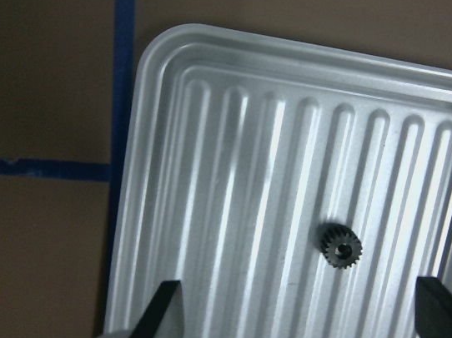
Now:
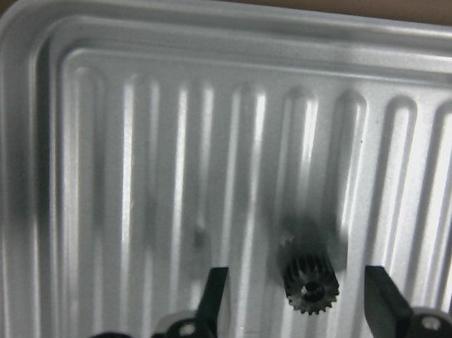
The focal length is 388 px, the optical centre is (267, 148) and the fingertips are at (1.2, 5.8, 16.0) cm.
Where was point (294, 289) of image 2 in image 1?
[331, 248]
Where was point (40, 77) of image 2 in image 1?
[165, 83]
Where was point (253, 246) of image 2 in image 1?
[299, 218]
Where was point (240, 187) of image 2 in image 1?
[295, 173]
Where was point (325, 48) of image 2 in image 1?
[364, 78]
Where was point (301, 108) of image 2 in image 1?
[344, 119]
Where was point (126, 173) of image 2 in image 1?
[217, 157]
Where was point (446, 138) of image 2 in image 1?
[442, 147]
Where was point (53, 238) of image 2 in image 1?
[157, 201]
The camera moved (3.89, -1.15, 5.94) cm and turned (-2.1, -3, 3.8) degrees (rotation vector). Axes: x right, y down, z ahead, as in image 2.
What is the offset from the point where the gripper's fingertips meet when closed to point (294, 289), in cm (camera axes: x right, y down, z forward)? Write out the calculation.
Same point in image 1: (331, 248)
Lens distortion: small
With the camera's turn undone = (331, 248) rotated by (2.1, 3, -3.8) degrees = (357, 229)
Disparity in x = 357 - 294 = 63 px
Pixels from centre = 357 - 267 = 90 px
Depth = (focal length * move right - pixels from centre * move ahead) / disparity = (388 * 3.89 - 90 * 5.94) / 63 = (1509.32 - 534.6) / 63 = 974.72 / 63 = 15.5 cm
Right of the camera = (x - centre x) * depth / focal length = (294 - 267) * 15.5 / 388 = 1.1 cm
Down from the camera = (y - centre y) * depth / focal length = (289 - 148) * 15.5 / 388 = 5.6 cm
From the fingertips = (right, down, depth) - fingertips = (1.1, 5.6, 15.5) - (1.2, 5.8, 16.0) = (-0.1, -0.2, -0.5) cm
Is that point where the fingertips would close? yes
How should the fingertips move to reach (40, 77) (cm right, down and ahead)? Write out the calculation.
Same point in image 1: (165, 83)
Lens distortion: small
With the camera's turn undone = (165, 83) rotated by (2.1, 3, -3.8) degrees = (181, 75)
Disparity in x = 181 - 40 = 141 px
Pixels from centre = 181 - 267 = -86 px
Depth = (focal length * move right - pixels from centre * move ahead) / disparity = (388 * 3.89 - (-86) * 5.94) / 141 = (1509.32 - (-510.84)) / 141 = 2020.16 / 141 = 14.3 cm
Right of the camera = (x - centre x) * depth / focal length = (40 - 267) * 14.3 / 388 = -8.4 cm
Down from the camera = (y - centre y) * depth / focal length = (77 - 148) * 14.3 / 388 = -2.6 cm
From the fingertips = (right, down, depth) - fingertips = (-8.4, -2.6, 14.3) - (1.2, 5.8, 16.0) = (-9.6, -8.4, -1.7) cm
Is that point where the fingertips would close? no
